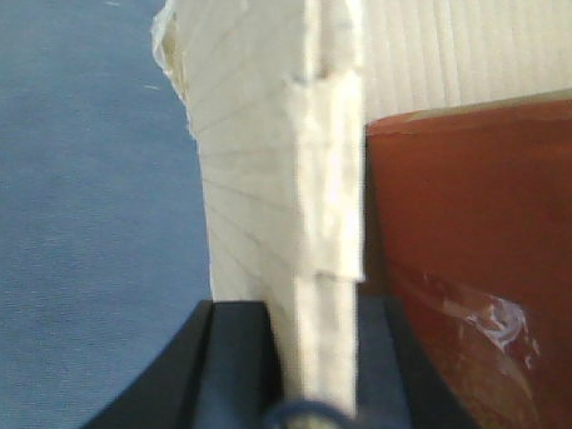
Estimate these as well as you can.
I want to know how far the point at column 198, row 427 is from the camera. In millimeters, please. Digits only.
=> 82
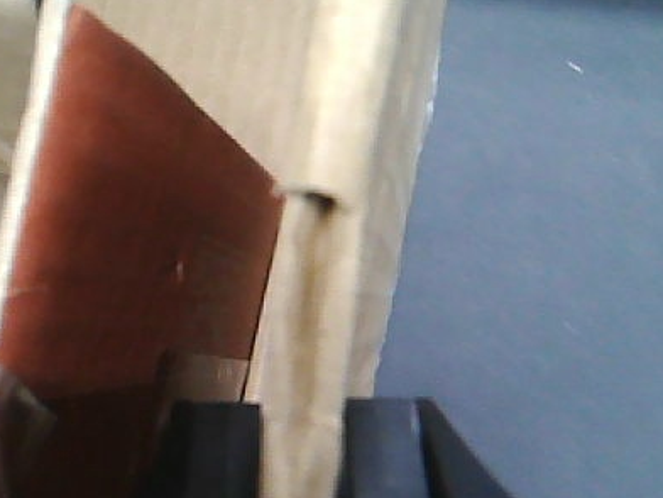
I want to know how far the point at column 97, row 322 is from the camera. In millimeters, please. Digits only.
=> 121
